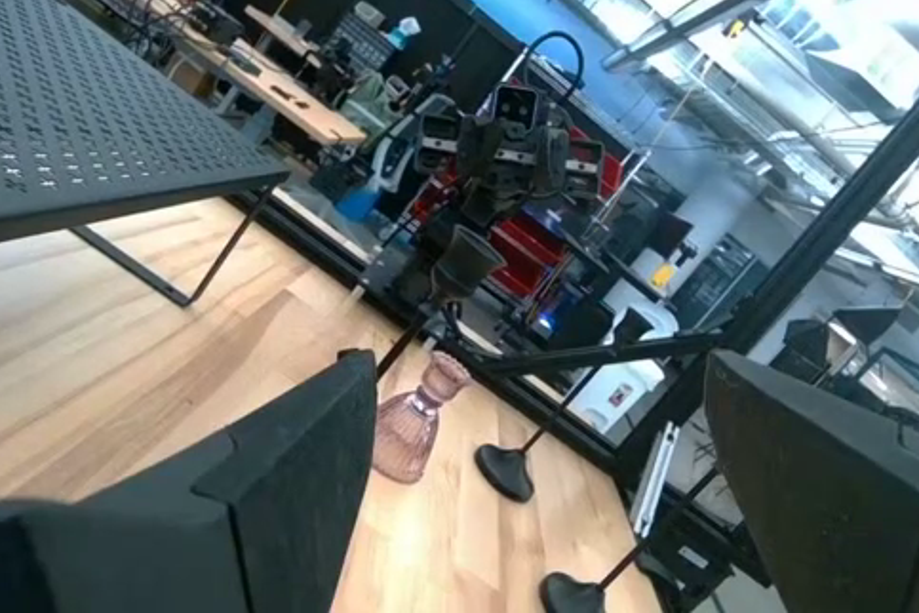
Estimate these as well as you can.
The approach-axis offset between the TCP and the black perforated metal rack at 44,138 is 15.5 centimetres.
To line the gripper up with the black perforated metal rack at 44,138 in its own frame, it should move 19.3 centimetres to the left and 2.4 centimetres up.
